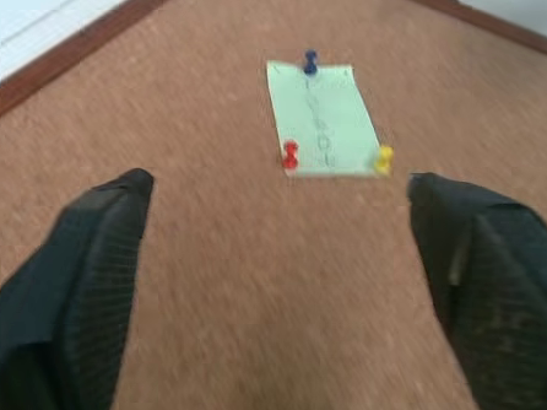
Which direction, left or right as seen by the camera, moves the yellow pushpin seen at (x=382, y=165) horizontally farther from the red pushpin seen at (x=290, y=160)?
right
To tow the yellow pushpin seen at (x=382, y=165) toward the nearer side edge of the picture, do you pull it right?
yes
